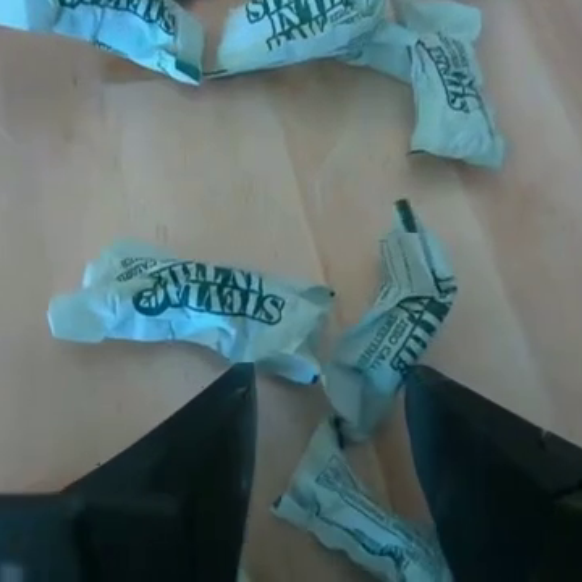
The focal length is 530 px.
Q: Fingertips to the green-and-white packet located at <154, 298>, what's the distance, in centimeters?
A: around 4.1 cm
